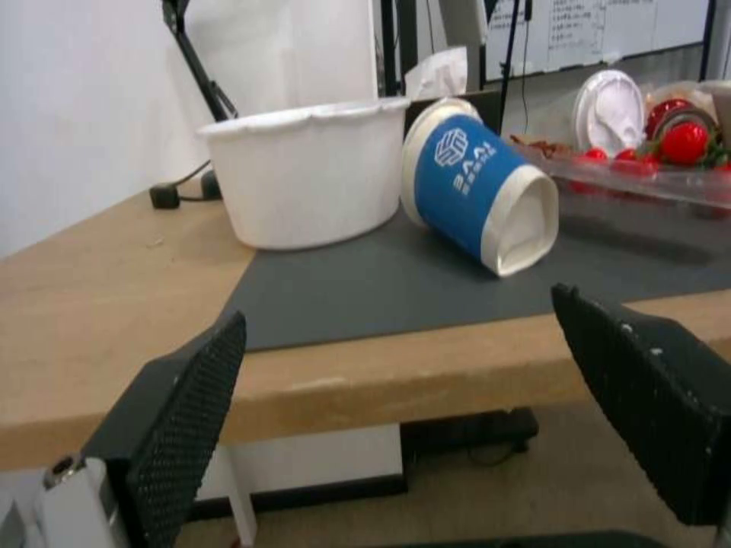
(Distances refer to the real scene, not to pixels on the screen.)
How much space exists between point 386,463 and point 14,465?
3.031ft

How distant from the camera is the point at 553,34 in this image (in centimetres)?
234.1

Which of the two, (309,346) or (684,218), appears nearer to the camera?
(309,346)

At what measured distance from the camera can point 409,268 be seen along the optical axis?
283 mm

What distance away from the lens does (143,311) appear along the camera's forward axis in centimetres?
28.0

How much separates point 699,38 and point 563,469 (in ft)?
8.650

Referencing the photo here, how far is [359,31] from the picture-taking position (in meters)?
0.685

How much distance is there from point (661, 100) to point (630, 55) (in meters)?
2.501

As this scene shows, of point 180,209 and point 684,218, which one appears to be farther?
point 180,209

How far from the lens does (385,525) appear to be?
38.53 inches

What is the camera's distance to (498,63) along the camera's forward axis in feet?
7.841

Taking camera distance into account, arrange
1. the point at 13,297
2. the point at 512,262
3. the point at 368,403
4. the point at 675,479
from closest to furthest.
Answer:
the point at 675,479 < the point at 368,403 < the point at 512,262 < the point at 13,297

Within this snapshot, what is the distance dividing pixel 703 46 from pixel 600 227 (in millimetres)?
3131

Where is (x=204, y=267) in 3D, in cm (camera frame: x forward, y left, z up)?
(34.1, 15.1, 0.8)

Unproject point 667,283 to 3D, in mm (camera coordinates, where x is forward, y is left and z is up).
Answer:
(221, -182, -2)

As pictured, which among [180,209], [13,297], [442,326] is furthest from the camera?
[180,209]

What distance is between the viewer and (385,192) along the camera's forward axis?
1.159 feet

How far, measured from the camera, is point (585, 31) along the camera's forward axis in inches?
92.25

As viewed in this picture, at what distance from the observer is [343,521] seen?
39.41 inches

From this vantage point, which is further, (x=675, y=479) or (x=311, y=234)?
(x=311, y=234)

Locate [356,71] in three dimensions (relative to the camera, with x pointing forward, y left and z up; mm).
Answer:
(709, 19, 301)

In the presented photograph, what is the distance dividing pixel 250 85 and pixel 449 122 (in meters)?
0.576

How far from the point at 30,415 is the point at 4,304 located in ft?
0.678
